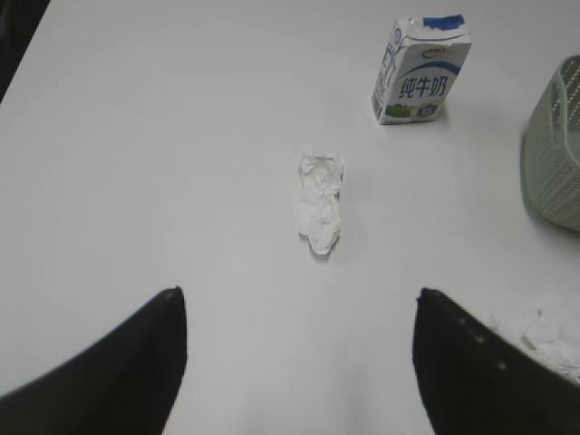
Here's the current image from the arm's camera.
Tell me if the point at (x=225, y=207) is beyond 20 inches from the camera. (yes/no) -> No.
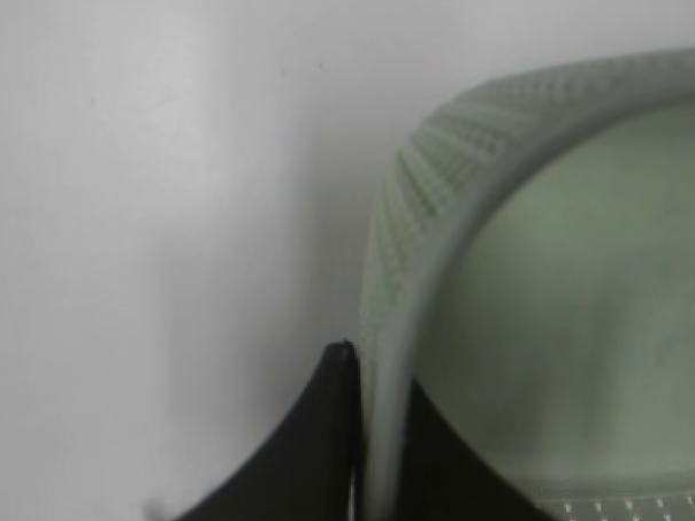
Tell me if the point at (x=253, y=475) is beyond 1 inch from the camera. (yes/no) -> Yes.
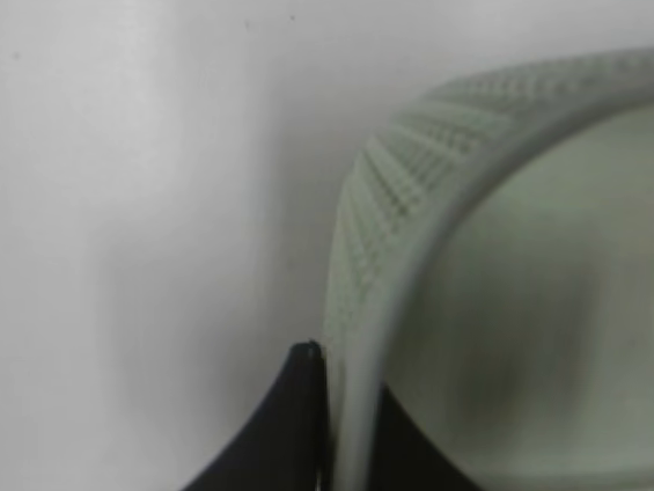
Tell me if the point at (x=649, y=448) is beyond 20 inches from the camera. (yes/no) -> No.
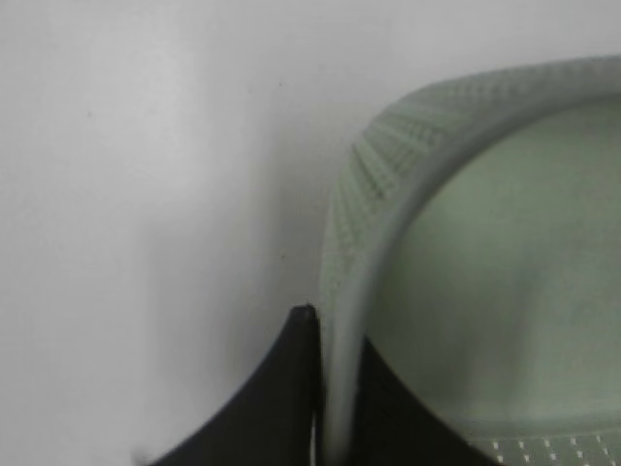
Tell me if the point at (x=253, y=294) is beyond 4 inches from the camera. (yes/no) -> Yes.
